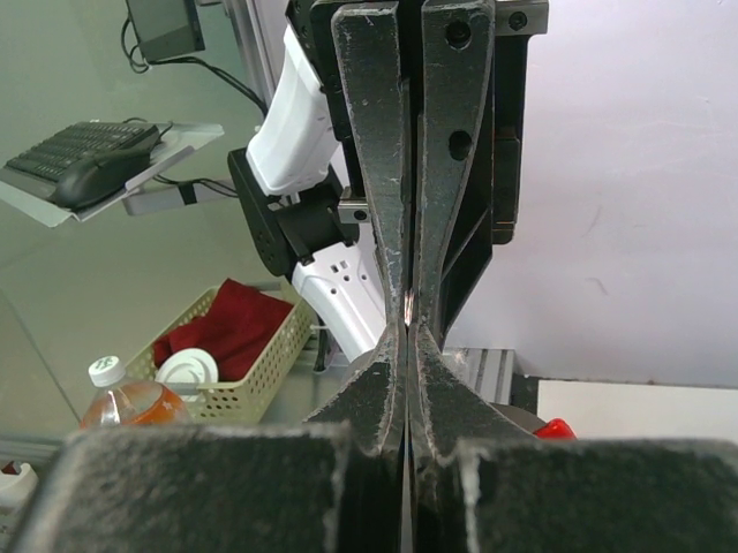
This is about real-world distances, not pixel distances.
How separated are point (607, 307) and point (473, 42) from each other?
610 mm

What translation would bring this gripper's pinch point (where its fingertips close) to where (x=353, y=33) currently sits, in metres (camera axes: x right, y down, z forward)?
(-0.016, -0.091, 0.004)

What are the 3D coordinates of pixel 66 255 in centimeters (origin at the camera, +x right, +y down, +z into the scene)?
(-65.8, -4.6, 113.9)

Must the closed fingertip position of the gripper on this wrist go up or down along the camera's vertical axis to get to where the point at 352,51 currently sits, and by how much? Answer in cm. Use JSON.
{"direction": "up", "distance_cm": 8.7}

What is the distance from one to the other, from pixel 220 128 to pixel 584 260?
0.482 meters

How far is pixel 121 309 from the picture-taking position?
3.815 ft

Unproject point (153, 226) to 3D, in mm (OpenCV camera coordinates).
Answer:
(-412, -97, 996)

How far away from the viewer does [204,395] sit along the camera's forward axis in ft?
2.240

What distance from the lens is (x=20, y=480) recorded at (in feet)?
2.264

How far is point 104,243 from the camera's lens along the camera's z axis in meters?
1.077

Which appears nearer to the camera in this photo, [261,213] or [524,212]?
[261,213]

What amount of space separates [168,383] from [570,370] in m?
0.587

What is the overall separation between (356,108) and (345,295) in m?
0.313

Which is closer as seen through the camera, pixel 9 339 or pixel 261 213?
pixel 261 213

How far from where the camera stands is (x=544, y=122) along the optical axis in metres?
0.581

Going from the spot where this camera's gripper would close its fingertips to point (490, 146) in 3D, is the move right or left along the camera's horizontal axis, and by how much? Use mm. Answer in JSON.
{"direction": "right", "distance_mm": 32}

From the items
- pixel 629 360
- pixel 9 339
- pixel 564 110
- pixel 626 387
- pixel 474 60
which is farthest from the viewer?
pixel 9 339

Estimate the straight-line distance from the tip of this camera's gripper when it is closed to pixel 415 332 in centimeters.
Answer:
1.8

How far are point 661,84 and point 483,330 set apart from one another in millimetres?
401

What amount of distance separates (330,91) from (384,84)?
0.097 ft

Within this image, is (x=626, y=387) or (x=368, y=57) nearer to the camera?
(x=368, y=57)

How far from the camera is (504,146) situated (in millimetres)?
182

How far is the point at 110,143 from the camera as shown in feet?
1.929

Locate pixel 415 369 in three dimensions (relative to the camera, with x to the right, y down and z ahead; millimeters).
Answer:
(10, 19, 103)

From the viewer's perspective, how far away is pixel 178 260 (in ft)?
3.339

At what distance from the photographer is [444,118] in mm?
155

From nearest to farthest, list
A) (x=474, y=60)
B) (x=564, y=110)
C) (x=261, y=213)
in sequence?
(x=474, y=60) → (x=261, y=213) → (x=564, y=110)
